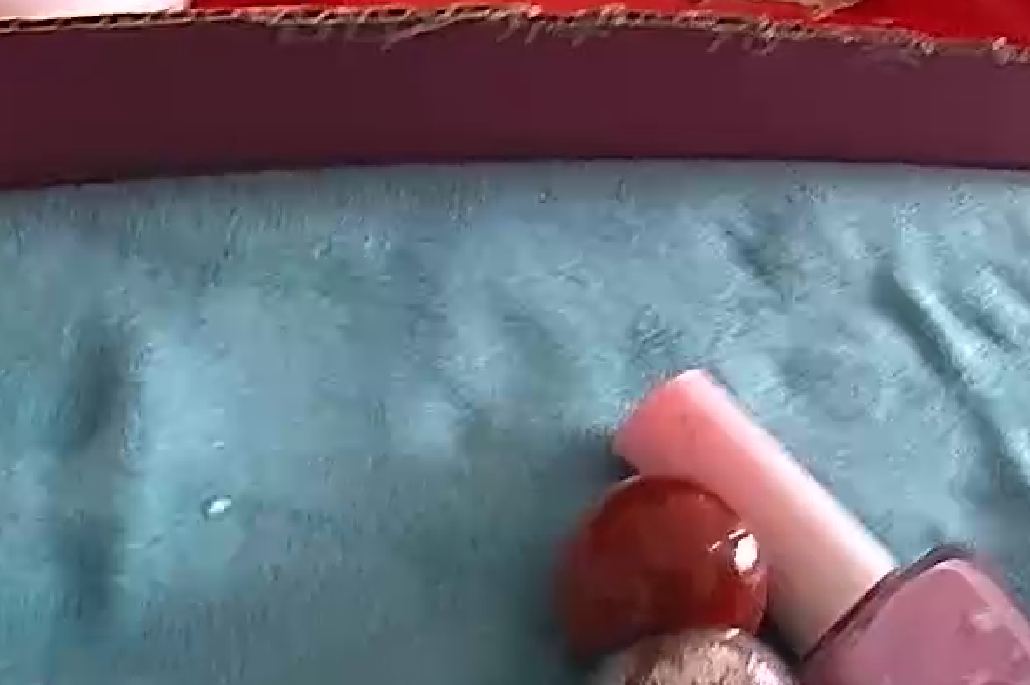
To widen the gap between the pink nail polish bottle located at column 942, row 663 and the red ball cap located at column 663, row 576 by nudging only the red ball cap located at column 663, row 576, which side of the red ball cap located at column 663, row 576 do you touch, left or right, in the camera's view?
right
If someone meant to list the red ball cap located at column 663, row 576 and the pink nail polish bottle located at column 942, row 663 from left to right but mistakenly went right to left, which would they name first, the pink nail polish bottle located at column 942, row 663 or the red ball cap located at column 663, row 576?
the pink nail polish bottle
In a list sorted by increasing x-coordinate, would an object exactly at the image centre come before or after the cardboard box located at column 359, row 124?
after
